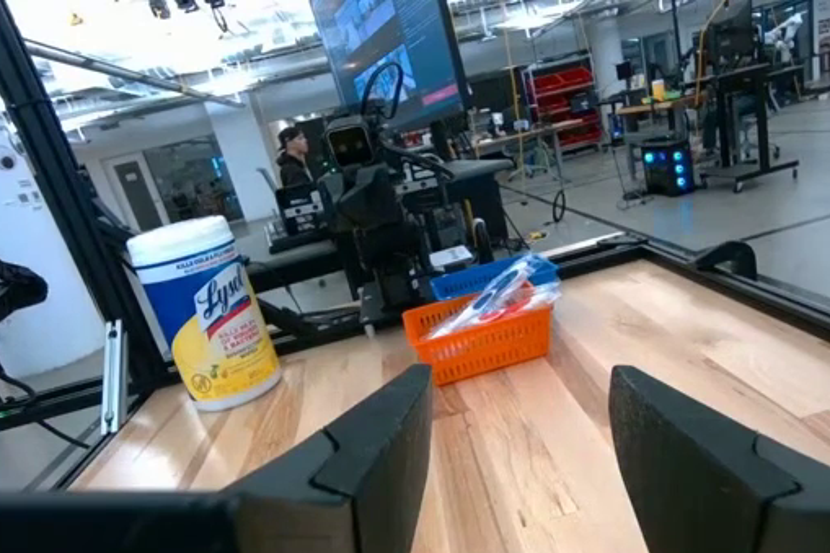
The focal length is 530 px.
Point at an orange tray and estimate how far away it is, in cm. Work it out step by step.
Pixel: (509, 341)
Edge pixels: (416, 349), (549, 316)
Span in the image = sqrt((549 - 416)**2 + (349 - 316)**2) = 137 px
True span ~ 13.4 cm
Depth = focal length * true span / span in the image = 530 * 13.4 / 137 = 51.8 cm
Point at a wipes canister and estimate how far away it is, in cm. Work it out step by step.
Pixel: (186, 261)
Edge pixels: (173, 224), (239, 403)
Span in the image = sqrt((239 - 173)**2 + (403 - 224)**2) = 191 px
True span ~ 21.1 cm
Depth = focal length * true span / span in the image = 530 * 21.1 / 191 = 58.5 cm
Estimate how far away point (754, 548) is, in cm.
6.0
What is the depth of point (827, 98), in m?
5.56
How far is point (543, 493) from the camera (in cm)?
36.2
